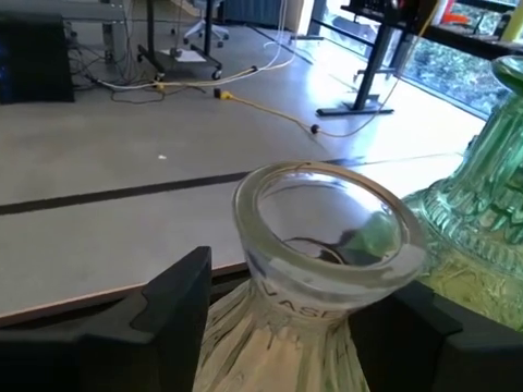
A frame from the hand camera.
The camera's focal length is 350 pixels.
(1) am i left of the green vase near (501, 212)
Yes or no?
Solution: Yes.
